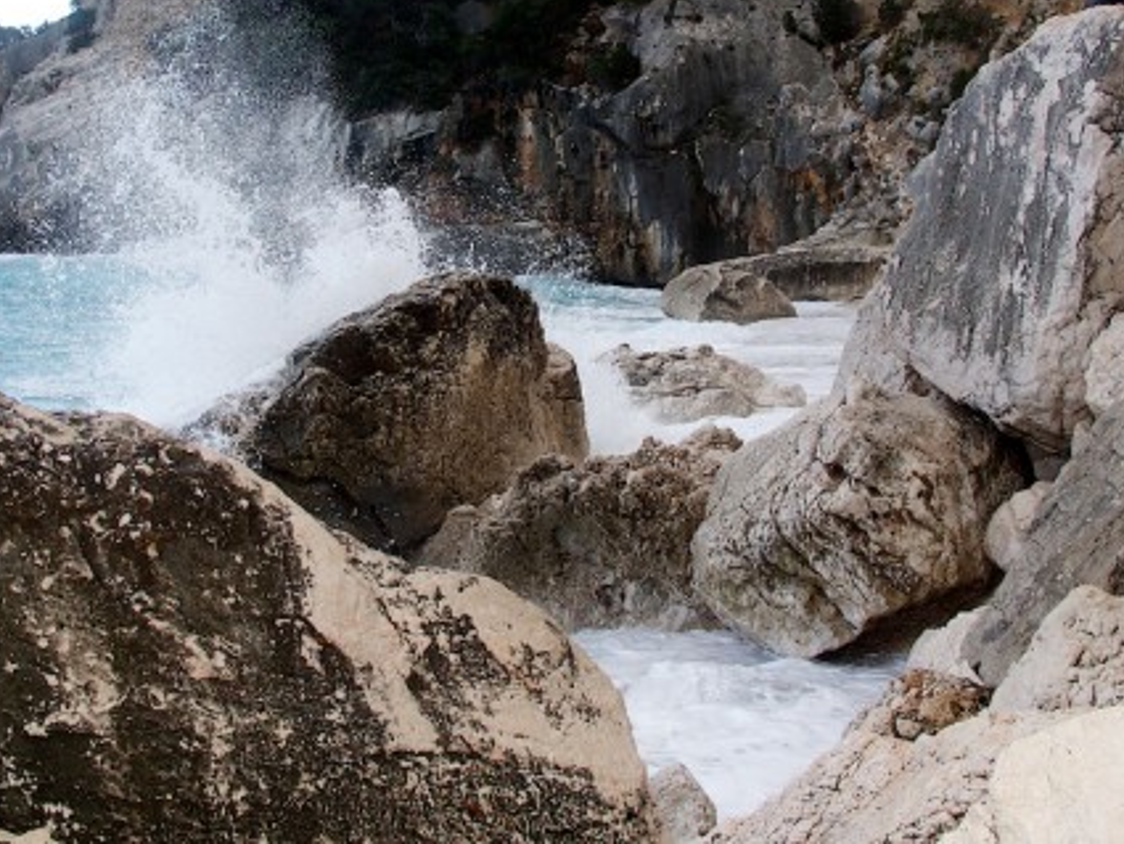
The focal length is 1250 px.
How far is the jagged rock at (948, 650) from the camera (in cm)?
409.4
